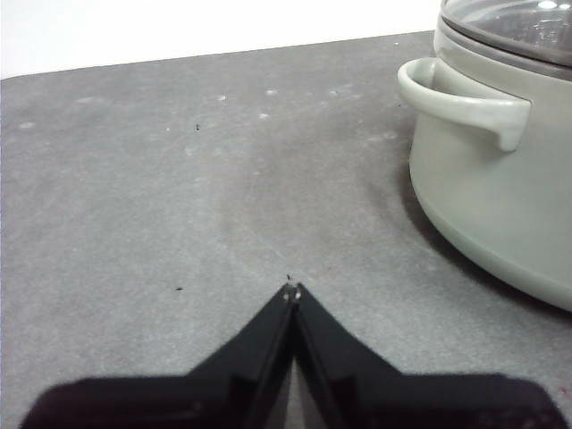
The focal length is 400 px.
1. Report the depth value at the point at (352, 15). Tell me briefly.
70.7 cm, roughly.
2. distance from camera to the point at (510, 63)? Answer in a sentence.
That's 18.0 cm.
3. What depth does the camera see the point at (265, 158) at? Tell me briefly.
Around 39.6 cm.
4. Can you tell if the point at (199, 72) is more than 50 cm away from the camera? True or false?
true
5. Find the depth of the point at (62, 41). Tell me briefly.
About 65.7 cm from the camera.
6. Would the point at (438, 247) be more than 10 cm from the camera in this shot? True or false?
true
